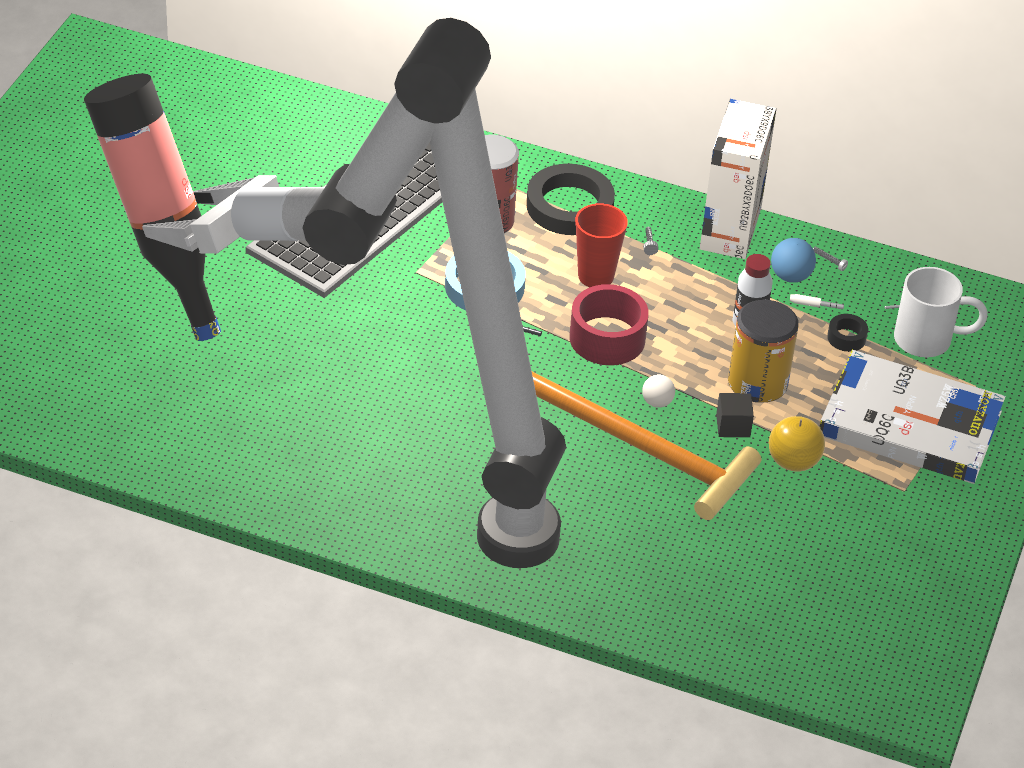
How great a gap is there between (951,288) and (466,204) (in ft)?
2.770

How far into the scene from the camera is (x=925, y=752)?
294.1 cm

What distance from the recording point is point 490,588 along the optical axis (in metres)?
3.074

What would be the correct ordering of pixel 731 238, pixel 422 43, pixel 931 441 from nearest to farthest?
pixel 422 43
pixel 931 441
pixel 731 238

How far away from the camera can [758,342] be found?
3.229 m

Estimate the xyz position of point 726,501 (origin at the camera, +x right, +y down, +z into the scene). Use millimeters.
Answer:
(250, 137, 3171)

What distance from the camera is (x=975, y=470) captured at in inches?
126.35

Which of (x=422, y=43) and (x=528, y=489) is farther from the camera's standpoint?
(x=528, y=489)

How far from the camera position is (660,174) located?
3991 mm

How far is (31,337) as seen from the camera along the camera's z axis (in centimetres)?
332.2

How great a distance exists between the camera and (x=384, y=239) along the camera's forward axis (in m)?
3.459

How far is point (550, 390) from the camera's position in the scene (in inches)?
128.70

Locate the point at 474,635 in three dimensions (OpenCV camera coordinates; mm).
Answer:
(-54, 361, 3897)

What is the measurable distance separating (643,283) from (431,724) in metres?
0.743

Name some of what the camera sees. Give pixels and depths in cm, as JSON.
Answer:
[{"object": "bolt", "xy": [650, 244], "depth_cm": 346.8}, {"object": "ball", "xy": [793, 260], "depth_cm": 342.1}]

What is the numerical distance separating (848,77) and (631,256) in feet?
1.601

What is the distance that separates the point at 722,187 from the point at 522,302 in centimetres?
29.0
